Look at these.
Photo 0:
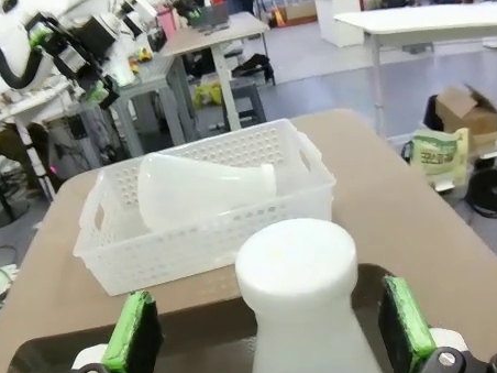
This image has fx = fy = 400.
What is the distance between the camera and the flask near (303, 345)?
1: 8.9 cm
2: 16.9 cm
2
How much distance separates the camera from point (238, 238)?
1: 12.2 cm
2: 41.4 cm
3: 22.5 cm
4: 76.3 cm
2
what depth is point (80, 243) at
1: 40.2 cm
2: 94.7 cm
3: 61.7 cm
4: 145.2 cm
1
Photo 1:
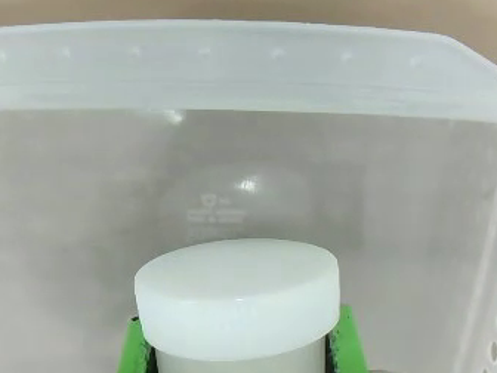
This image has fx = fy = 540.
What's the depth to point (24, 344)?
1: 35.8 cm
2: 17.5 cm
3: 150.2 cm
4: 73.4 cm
2
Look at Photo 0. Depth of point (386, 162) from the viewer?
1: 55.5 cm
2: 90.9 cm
1
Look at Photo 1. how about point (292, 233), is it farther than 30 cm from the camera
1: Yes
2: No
2
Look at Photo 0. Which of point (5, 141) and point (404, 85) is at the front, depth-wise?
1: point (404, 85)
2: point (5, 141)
2
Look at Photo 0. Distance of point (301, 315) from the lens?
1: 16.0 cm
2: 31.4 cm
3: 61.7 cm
1
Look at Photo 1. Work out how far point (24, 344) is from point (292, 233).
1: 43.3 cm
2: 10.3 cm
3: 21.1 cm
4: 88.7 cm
2
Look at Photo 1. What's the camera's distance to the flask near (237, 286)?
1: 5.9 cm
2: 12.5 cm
2
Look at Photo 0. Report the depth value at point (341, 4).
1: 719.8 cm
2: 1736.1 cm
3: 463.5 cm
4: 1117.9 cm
3
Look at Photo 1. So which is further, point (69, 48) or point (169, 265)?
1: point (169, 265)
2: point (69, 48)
1
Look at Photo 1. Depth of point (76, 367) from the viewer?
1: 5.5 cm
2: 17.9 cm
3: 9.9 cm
2
